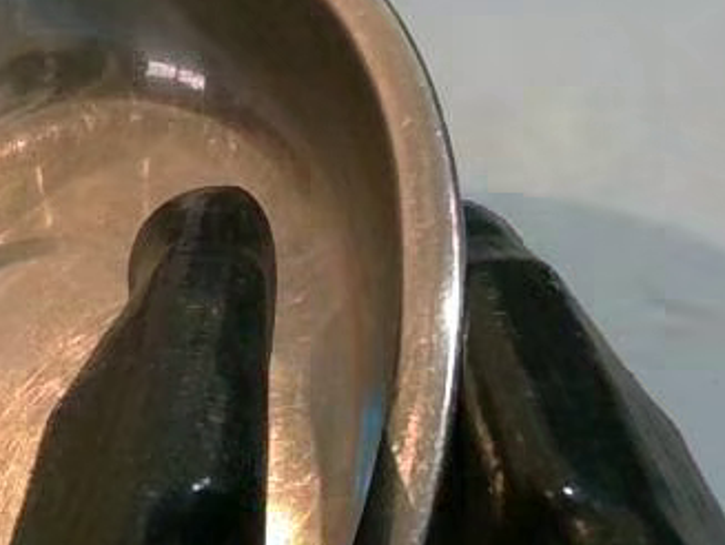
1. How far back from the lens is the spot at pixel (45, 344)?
148 mm
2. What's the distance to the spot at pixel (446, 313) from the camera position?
72 mm
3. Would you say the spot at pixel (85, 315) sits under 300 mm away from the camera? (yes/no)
yes
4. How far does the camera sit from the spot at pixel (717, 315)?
158 mm
